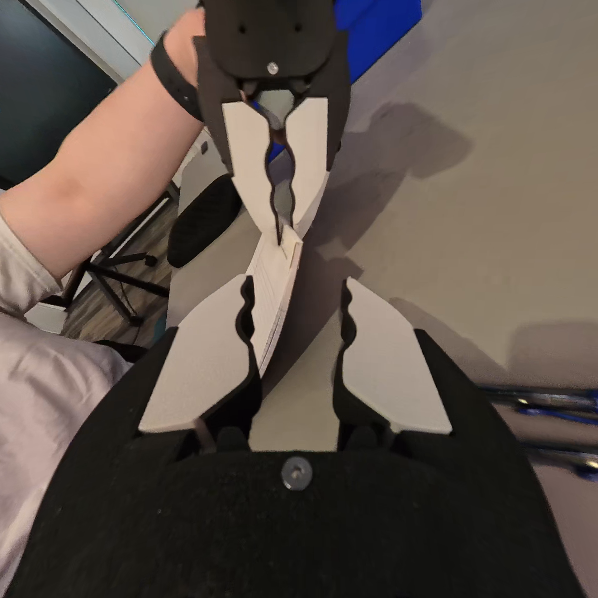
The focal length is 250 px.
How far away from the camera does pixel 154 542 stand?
4.0cm

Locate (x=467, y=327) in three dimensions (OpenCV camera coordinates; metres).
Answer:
(0.107, 0.018, 0.159)

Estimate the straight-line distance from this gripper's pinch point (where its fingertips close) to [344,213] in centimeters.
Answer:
14.6

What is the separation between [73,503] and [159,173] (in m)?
0.310

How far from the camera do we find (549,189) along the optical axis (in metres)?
0.160

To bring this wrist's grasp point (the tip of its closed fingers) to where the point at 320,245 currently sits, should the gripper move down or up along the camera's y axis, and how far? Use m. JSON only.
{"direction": "up", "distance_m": 0.045}

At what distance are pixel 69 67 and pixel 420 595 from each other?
70.11 inches

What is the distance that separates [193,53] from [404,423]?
0.289 m

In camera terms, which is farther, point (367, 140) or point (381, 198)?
point (367, 140)

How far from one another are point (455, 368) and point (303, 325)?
166 mm

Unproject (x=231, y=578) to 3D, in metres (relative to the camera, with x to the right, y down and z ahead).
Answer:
(-0.010, 0.041, 0.037)

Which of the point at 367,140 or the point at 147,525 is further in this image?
the point at 367,140

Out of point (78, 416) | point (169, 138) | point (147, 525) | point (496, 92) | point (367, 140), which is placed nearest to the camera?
point (147, 525)

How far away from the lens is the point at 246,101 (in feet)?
0.527

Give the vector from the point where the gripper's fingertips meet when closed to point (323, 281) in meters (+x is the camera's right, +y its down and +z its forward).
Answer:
(0.024, -0.007, 0.099)

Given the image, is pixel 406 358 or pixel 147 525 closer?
pixel 147 525

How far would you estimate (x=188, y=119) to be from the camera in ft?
0.799

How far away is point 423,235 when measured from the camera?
0.199 m

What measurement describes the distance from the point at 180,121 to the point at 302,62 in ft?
0.511

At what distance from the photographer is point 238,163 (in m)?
0.165

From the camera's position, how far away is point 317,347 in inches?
8.59

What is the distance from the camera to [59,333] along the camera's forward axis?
12.063ft

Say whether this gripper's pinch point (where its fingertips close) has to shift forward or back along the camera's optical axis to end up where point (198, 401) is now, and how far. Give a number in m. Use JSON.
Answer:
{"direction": "back", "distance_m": 0.078}

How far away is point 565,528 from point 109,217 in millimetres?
449

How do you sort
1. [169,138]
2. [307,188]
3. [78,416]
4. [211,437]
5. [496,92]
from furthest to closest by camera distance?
[78,416], [169,138], [496,92], [307,188], [211,437]

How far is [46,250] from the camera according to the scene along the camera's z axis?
0.310 meters

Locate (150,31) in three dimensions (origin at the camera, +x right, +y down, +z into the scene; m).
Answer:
(-1.139, -2.045, 1.921)
